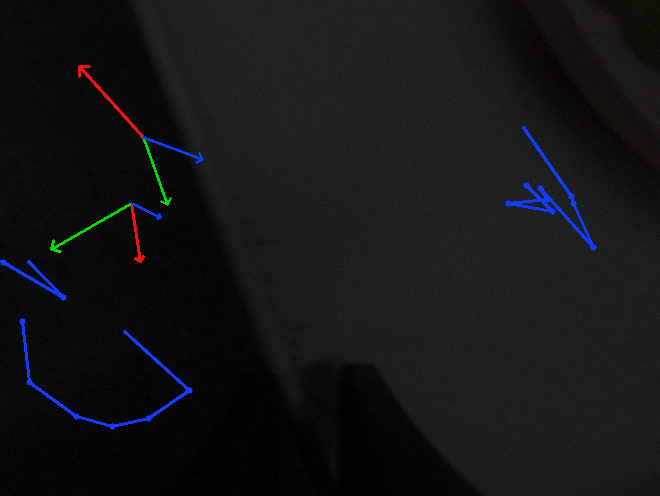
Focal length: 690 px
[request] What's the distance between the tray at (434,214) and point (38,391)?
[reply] About 13.2 cm apart.
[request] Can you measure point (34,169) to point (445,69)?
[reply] It's about 13.3 cm.
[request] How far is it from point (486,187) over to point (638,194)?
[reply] It comes to 3.9 cm.
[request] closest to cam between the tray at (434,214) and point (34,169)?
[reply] Looks like the tray at (434,214).
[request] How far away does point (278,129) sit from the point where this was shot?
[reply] The camera is 13.1 cm from point (278,129).
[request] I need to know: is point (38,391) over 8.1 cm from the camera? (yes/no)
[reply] yes
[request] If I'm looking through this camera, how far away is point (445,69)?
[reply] Roughly 14.4 cm from the viewpoint.
